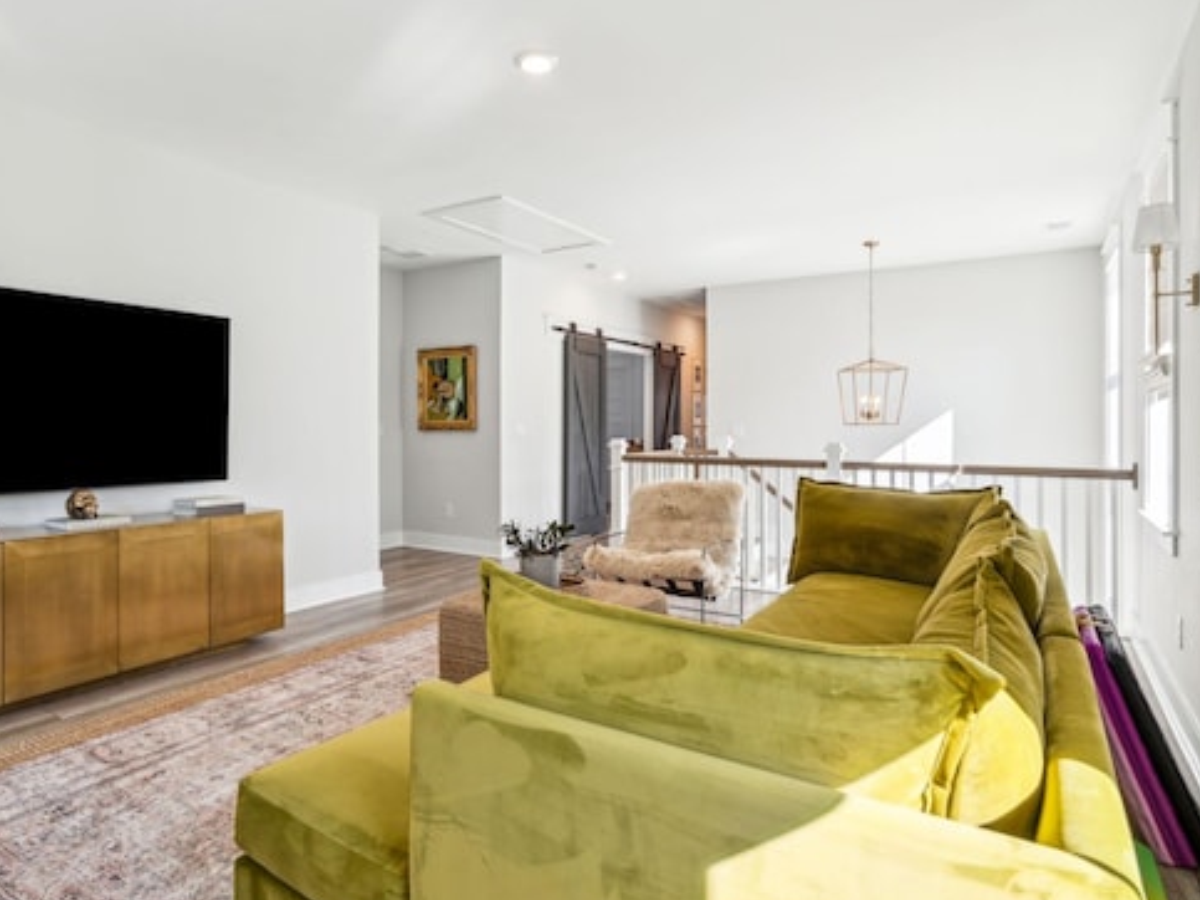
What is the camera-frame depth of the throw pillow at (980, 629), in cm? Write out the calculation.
Edges: (984, 561), (1019, 835)
Physical size across the view ≈ 33.5 cm
Size in the image = √((1019 − 984)² + (835 − 561)²) = 276 px
Focal length ≈ 750 px
Depth = focal length × physical size / size in the image = 750 × 33.5 / 276 = 91.0 cm
